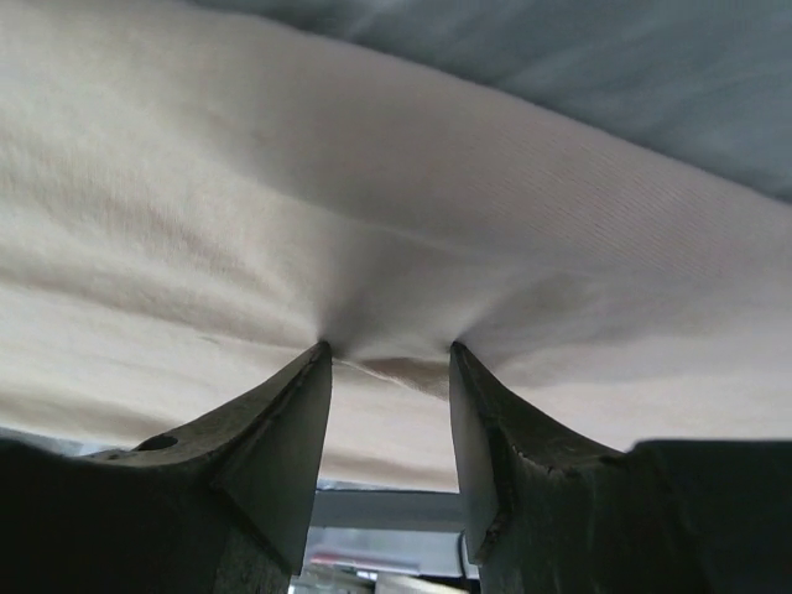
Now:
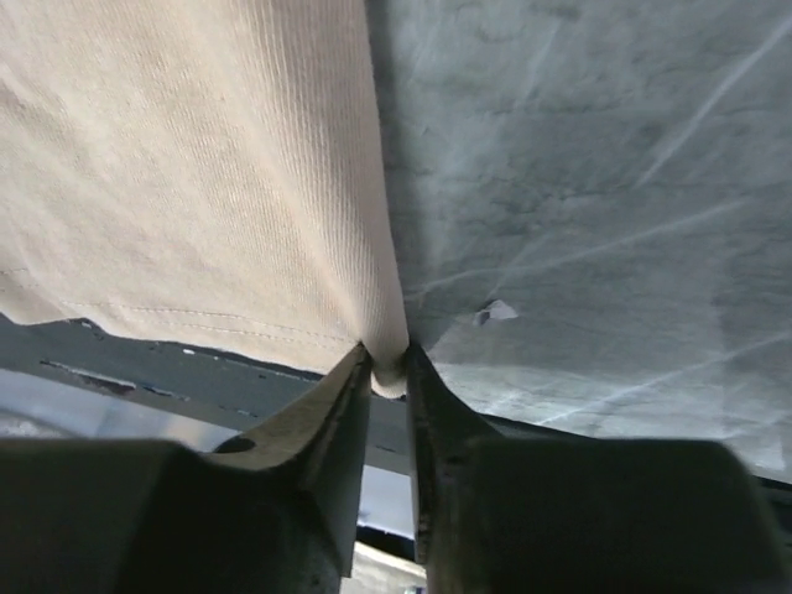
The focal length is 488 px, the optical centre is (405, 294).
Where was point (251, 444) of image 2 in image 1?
on the gripper
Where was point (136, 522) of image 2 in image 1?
on the gripper
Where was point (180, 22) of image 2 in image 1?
[158, 416]
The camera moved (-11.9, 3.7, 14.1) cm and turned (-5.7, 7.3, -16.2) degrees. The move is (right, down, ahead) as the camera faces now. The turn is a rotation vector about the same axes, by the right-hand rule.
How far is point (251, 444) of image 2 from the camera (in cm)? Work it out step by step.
In image 1: it moves with the camera, so can't triangulate
Depth by eye ≈ 7.5 cm
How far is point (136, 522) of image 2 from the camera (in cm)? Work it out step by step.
In image 1: it moves with the camera, so can't triangulate
Depth by eye ≈ 3.0 cm
